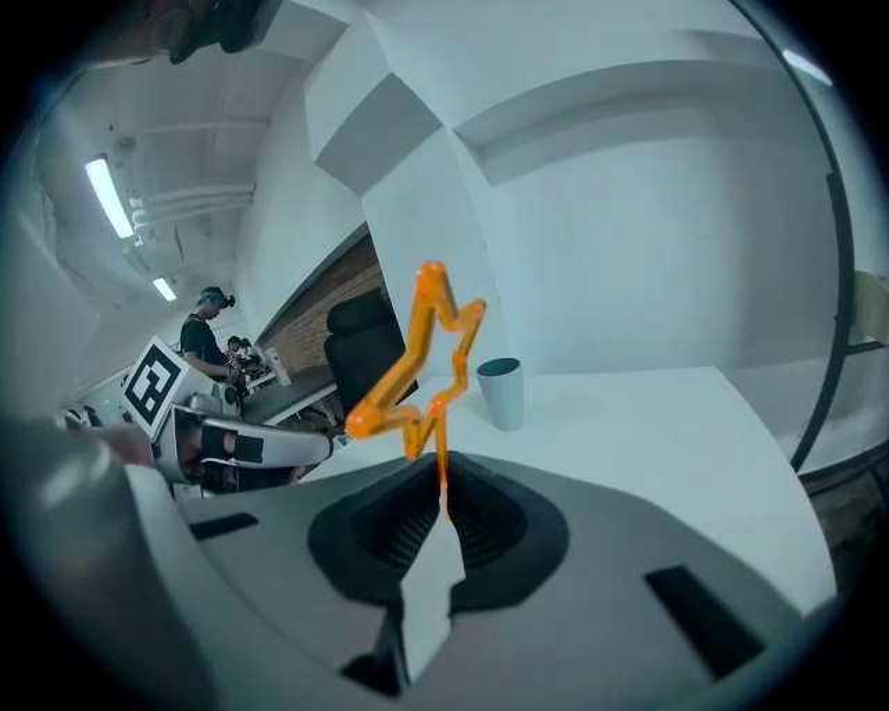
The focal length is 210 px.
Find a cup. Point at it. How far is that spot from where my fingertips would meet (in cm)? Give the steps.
Where the fingertips would meet: pixel (432, 451), depth ≈ 10.7 cm
Cup: pixel (503, 390), depth ≈ 32.5 cm
Forward = object depth - fingertip depth = 32.5 - 10.7 = 21.8 cm
Right of the fingertips ≈ 9.9 cm
Down from the fingertips ≈ 0.7 cm
Distance = √(forward² + right² + down²) = √(21.8² + 9.9² + 0.7²) = 24.0 cm
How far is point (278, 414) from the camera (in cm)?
91.3
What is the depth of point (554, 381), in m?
0.468
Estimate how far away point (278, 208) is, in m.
1.080
